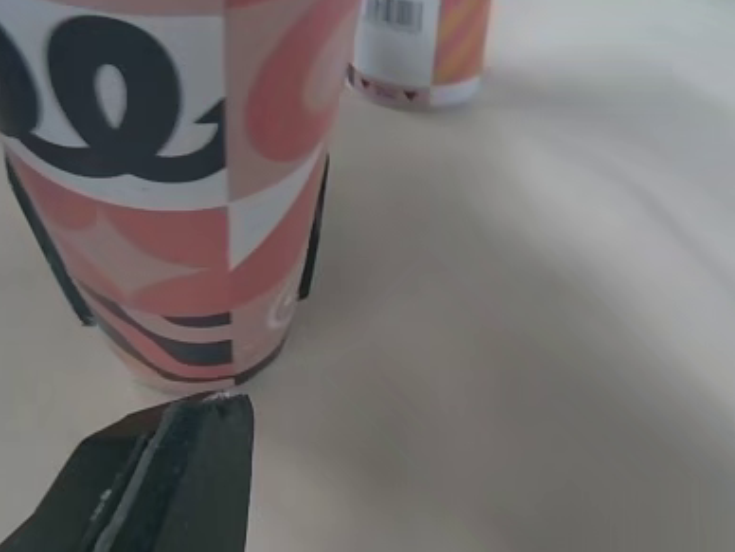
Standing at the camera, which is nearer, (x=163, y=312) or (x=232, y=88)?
(x=232, y=88)

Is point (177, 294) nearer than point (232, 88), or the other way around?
point (232, 88)

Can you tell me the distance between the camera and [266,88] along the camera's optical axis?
11.8 cm

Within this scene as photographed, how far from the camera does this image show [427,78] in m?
0.332

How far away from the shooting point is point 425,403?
19.0 centimetres

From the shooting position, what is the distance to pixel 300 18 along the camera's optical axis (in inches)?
4.39

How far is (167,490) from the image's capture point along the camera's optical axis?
6.8 cm

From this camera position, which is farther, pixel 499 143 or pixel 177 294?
pixel 499 143

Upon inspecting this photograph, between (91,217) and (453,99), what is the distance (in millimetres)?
235

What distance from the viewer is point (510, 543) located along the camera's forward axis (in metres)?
0.155

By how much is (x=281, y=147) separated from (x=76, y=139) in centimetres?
3.2

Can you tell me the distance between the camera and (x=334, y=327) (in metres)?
0.213

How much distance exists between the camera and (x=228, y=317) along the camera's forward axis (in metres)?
0.164

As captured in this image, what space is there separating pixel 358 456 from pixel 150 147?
0.090 metres

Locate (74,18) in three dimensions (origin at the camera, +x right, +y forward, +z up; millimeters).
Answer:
(-37, 102, 33)

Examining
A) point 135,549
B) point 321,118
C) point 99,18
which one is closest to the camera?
point 135,549

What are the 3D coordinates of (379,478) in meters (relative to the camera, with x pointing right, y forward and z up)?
(0.003, 0.170, -0.048)

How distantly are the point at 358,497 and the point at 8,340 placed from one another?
0.109m

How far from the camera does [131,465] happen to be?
7.0cm

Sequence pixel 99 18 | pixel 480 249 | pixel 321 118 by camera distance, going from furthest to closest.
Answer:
pixel 480 249 > pixel 321 118 > pixel 99 18

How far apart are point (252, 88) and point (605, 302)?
0.149 m

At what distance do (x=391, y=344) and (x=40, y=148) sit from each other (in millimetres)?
110

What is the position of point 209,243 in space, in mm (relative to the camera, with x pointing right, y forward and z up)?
(-29, 141, 6)
